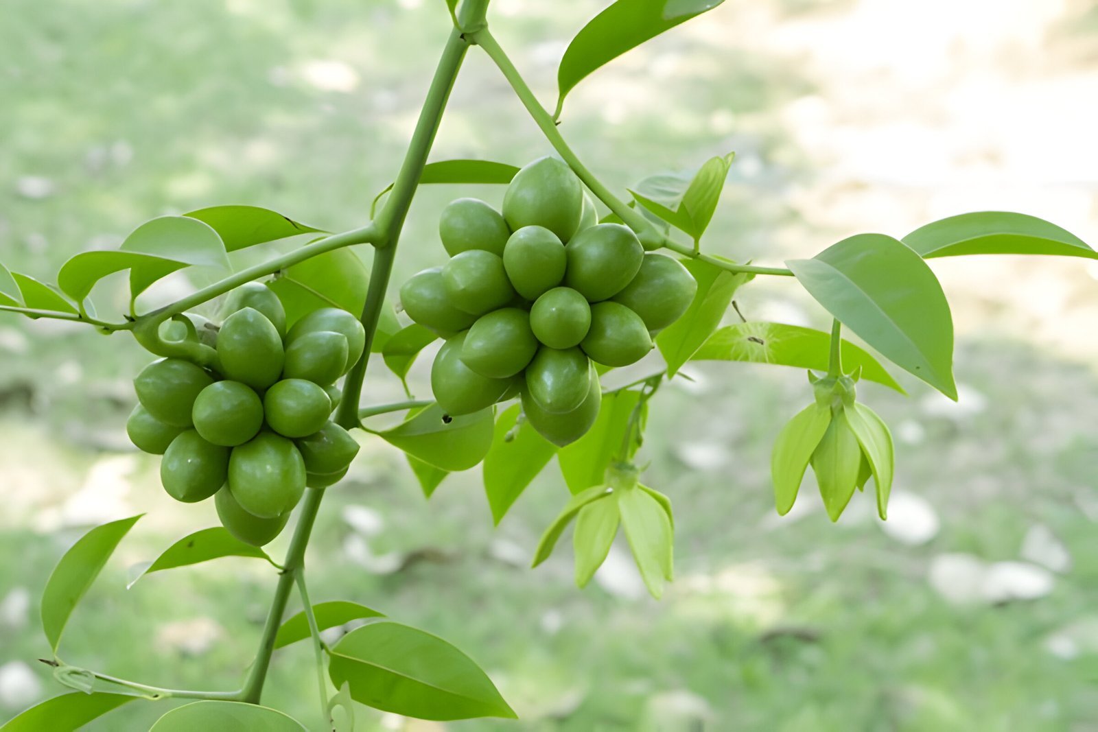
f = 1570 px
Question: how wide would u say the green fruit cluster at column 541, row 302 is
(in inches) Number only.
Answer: 3.4

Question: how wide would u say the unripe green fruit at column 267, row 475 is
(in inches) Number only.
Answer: 1.0

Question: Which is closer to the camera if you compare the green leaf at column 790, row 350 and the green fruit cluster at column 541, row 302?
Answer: green fruit cluster

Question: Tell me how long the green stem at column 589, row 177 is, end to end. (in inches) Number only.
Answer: 5.3

